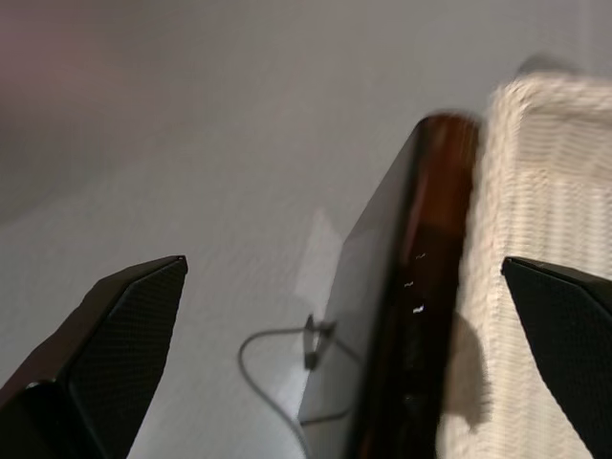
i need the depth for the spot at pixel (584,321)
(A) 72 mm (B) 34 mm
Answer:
(A)
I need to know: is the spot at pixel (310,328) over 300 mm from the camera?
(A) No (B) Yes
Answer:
(B)
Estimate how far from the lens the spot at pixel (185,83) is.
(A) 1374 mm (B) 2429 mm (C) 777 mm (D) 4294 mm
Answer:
(C)
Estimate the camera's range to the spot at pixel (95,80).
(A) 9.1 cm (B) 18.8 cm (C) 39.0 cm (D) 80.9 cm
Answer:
(D)
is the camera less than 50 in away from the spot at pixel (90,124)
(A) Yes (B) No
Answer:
(A)
